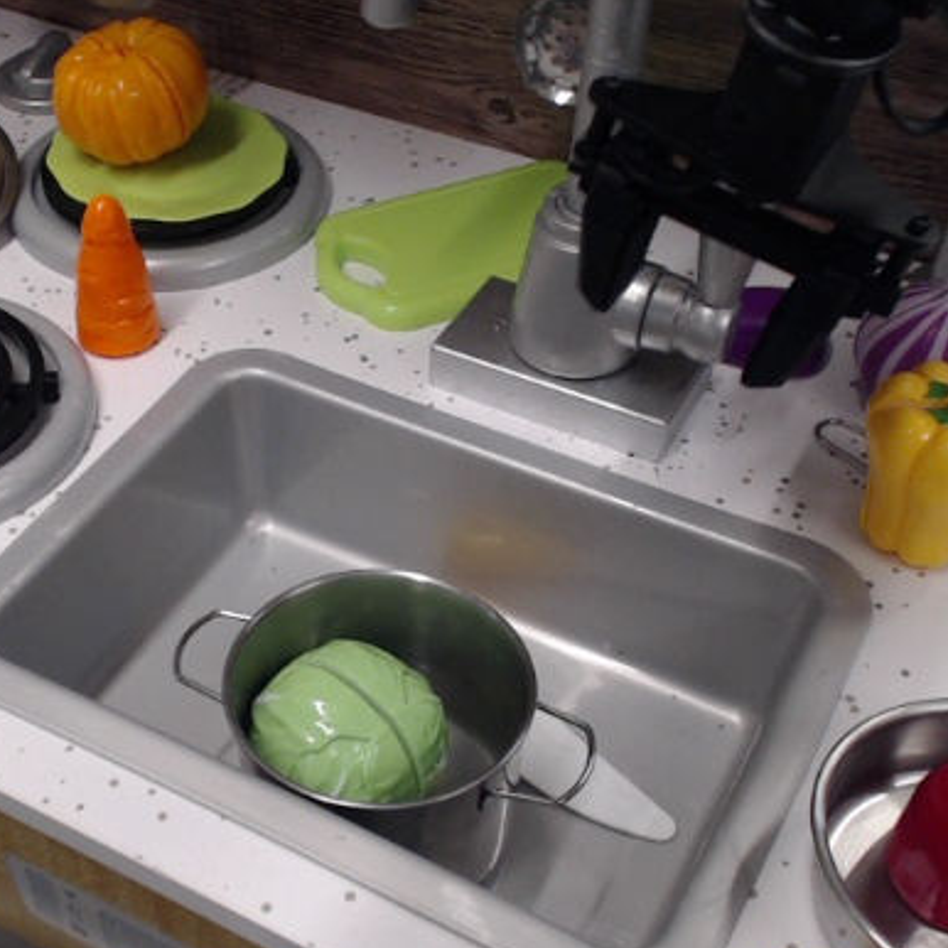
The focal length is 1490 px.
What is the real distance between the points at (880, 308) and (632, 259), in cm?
8.1
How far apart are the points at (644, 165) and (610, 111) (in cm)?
2.0
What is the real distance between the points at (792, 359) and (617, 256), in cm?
5.9
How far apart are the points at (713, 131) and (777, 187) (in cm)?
2.3
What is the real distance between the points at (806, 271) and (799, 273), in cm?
0.4
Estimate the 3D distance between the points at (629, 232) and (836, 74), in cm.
8.6
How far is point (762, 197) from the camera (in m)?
0.41
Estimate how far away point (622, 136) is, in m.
0.43
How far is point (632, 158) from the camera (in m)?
0.43
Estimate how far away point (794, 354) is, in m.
0.43
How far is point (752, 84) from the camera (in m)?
0.39
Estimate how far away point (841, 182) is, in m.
0.41
